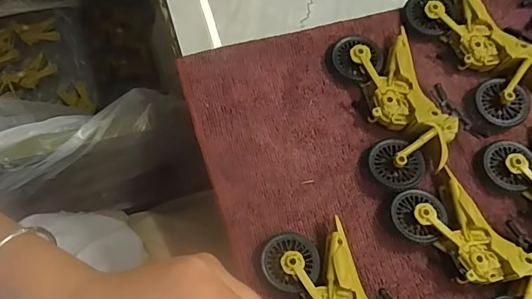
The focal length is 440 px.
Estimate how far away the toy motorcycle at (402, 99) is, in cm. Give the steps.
Opposite edges: (367, 42), (434, 170)
True size: about 10.0 cm
Size in pixels = sqrt((434 - 367)^2 + (170 - 42)^2) = 144 px
Distance = focal length * true size / size in pixels = 440 * 10.0 / 144 = 30.6 cm
